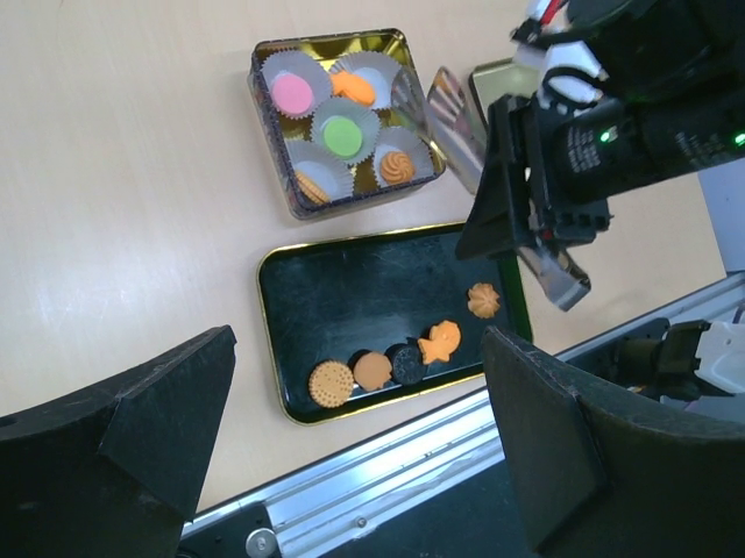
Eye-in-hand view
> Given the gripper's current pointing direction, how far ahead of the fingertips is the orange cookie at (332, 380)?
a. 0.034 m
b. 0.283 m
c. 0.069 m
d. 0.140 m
d. 0.140 m
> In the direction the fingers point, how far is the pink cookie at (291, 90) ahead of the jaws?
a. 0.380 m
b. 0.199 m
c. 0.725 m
a. 0.380 m
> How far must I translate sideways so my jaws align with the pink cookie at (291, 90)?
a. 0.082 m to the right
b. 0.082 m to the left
b. 0.082 m to the left
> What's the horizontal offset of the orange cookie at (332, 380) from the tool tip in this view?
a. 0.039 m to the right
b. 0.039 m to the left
b. 0.039 m to the left
